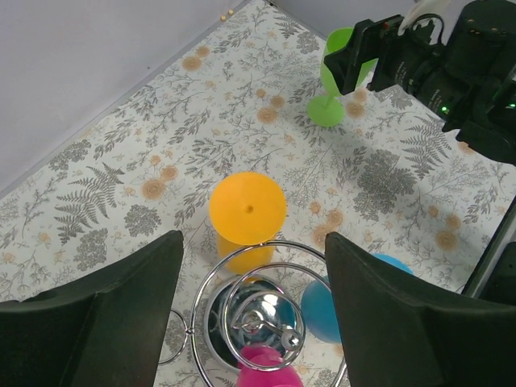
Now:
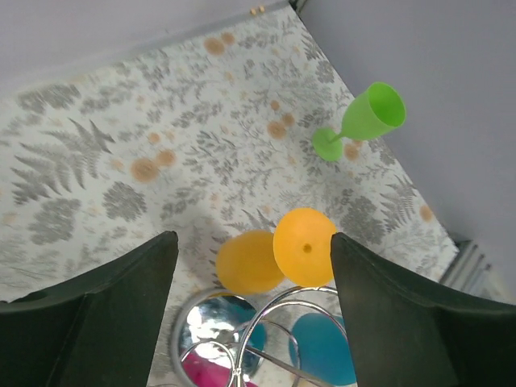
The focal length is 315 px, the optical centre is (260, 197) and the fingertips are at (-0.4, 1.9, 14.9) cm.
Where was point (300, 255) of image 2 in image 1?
[241, 218]
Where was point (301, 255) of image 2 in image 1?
[242, 216]
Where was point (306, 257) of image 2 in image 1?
[249, 217]
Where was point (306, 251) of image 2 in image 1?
[249, 212]
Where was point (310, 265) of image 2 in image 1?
[254, 224]
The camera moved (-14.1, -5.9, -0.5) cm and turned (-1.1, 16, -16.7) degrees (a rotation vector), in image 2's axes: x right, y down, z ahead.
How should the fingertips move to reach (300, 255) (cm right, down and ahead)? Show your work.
In image 1: (241, 218)
Lens distortion: small
Without the rotation = (241, 218) rotated by (1.1, -16, 16.7) degrees = (145, 193)
Parallax in x = 145 - 300 = -155 px
Pixels from centre = 145 - 260 = -115 px
Depth = (focal length * move right - pixels from centre * move ahead) / parallax = (315 * (-14.1) - (-115) * (-0.5)) / (-155) = (-4441.5 - 57.5) / (-155) = -4499 / (-155) = 29.0 cm
Right of the camera = (x - centre x) * depth / focal length = (300 - 260) * 29.0 / 315 = 3.7 cm
Down from the camera = (y - centre y) * depth / focal length = (255 - 197) * 29.0 / 315 = 5.3 cm
Offset = (right, down, depth) - fingertips = (3.7, 5.3, 29.0) - (-0.4, 1.9, 14.9) = (4.1, 3.4, 14.1) cm
Is that point where the fingertips would close? no
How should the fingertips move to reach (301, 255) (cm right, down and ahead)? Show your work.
In image 1: (242, 216)
Lens distortion: small
Without the rotation = (242, 216) rotated by (1.1, -16, 16.7) degrees = (147, 191)
Parallax in x = 147 - 301 = -154 px
Pixels from centre = 147 - 260 = -113 px
Depth = (focal length * move right - pixels from centre * move ahead) / parallax = (315 * (-14.1) - (-113) * (-0.5)) / (-154) = (-4441.5 - 56.5) / (-154) = -4498 / (-154) = 29.2 cm
Right of the camera = (x - centre x) * depth / focal length = (301 - 260) * 29.2 / 315 = 3.8 cm
Down from the camera = (y - centre y) * depth / focal length = (255 - 197) * 29.2 / 315 = 5.4 cm
Offset = (right, down, depth) - fingertips = (3.8, 5.4, 29.2) - (-0.4, 1.9, 14.9) = (4.2, 3.5, 14.3) cm
Is that point where the fingertips would close? no
